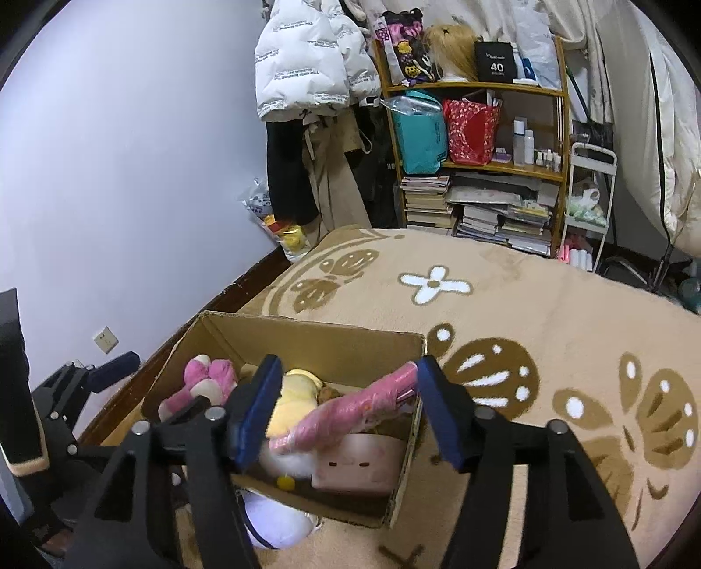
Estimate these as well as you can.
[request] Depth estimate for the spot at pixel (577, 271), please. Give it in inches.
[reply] Somewhere near 14.1 inches.
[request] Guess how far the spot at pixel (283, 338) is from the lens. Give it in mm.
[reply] Looks like 261 millimeters.
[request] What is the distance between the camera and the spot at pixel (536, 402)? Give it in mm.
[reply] The depth is 224 millimeters.
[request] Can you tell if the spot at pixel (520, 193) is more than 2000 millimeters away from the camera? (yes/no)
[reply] No.
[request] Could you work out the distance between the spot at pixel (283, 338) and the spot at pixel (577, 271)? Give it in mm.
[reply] Estimated: 494 millimeters.
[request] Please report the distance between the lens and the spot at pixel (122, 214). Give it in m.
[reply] The camera is 0.715 meters from the spot at pixel (122, 214).
